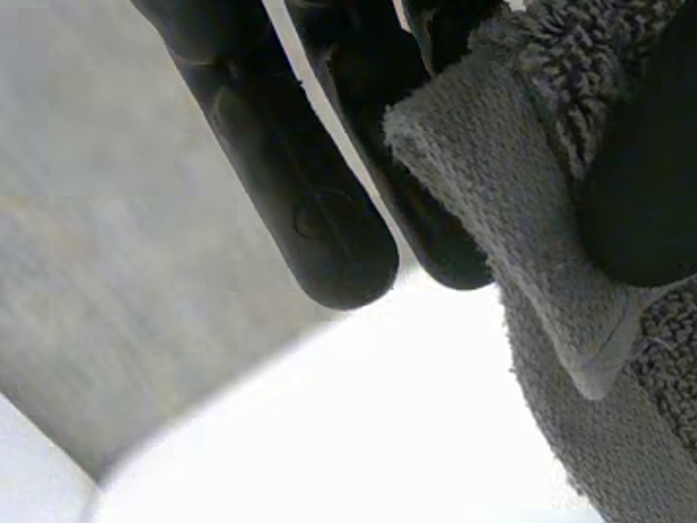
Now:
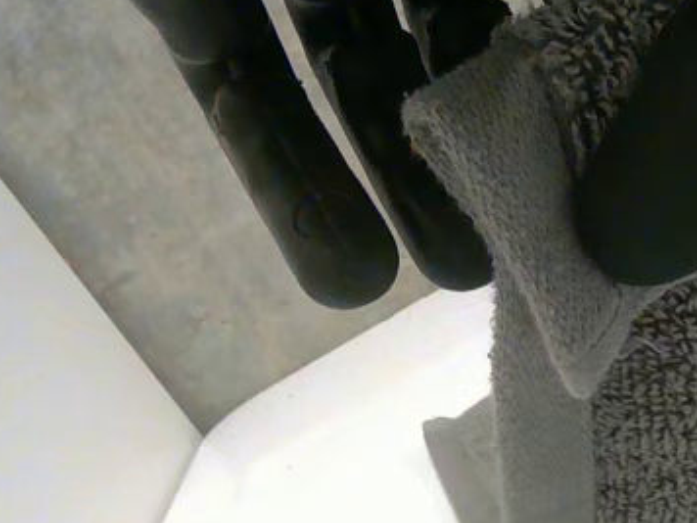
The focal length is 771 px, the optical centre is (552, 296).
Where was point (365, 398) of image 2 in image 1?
[270, 450]
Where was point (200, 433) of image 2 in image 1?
[96, 486]
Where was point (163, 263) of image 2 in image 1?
[40, 316]
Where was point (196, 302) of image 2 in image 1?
[80, 353]
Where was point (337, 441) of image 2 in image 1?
[247, 501]
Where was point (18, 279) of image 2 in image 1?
out of view
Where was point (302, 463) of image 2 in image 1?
out of view
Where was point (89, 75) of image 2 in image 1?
out of view
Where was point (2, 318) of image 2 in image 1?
out of view
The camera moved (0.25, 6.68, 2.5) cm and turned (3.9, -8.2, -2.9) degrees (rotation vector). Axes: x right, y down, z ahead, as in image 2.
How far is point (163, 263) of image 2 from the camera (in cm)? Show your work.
Match in image 1: (40, 316)
Lens distortion: small
Without the rotation = (40, 316) rotated by (-3.9, 8.2, 2.9) degrees = (183, 344)
Parallax in y = 344 - 263 = 81 px
Pixels from centre = 344 - 296 = 48 px
Depth = (focal length * move down - pixels from centre * move ahead) / parallax = (771 * 6.68 - 48 * 2.5) / 81 = (5150.28 - 120) / 81 = 5030.28 / 81 = 62.1 cm
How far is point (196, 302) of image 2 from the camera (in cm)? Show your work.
Match in image 1: (80, 353)
Lens distortion: small
Without the rotation = (80, 353) rotated by (-3.9, 8.2, 2.9) degrees = (215, 380)
Parallax in y = 380 - 302 = 78 px
Pixels from centre = 380 - 296 = 84 px
Depth = (focal length * move down - pixels from centre * move ahead) / parallax = (771 * 6.68 - 84 * 2.5) / 78 = (5150.28 - 210) / 78 = 4940.28 / 78 = 63.3 cm
